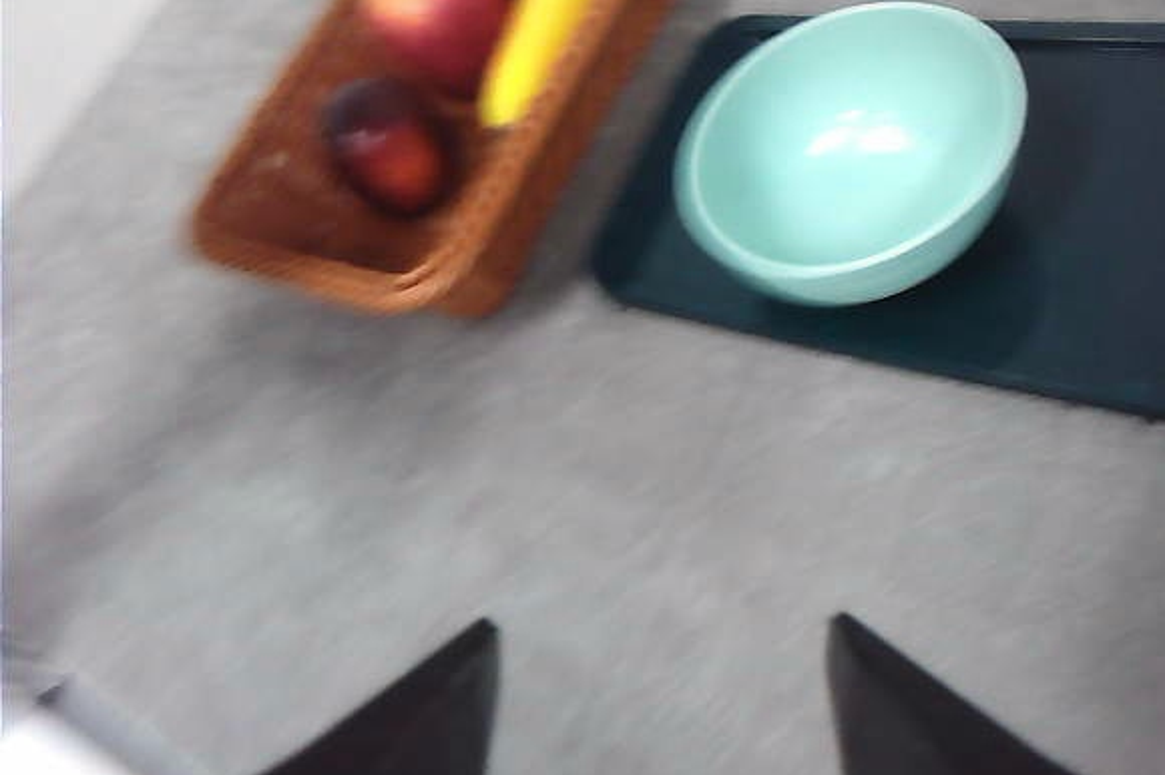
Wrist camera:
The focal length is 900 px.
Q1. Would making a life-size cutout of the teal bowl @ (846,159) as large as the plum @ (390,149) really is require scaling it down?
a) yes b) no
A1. a)

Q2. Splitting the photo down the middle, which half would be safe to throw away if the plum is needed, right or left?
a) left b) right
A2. b)

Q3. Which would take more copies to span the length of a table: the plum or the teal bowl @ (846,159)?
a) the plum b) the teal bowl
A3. a)

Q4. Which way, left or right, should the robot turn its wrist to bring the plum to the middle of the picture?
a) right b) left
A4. b)

